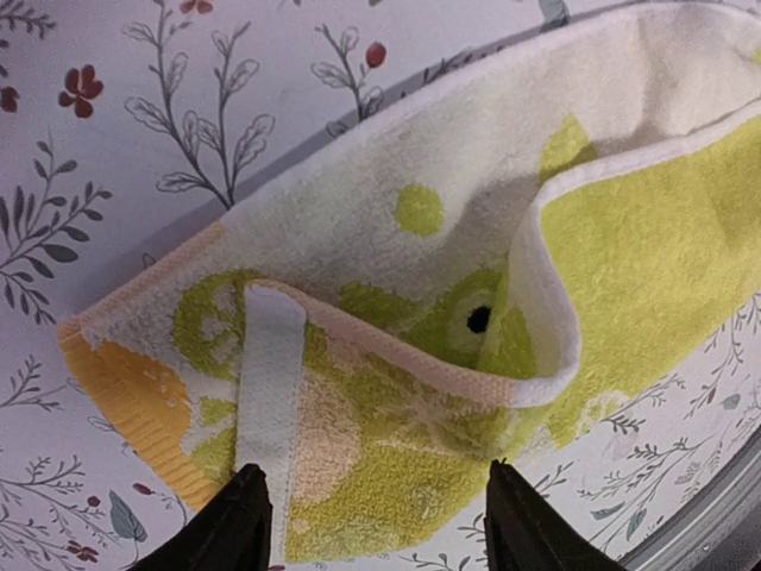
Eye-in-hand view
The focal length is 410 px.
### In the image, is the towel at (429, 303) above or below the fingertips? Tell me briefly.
In the image, the towel at (429, 303) is above the fingertips.

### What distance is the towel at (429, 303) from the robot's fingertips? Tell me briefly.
The gap is 5.2 cm.

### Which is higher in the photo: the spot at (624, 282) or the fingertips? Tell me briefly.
The spot at (624, 282) is higher in the photo.

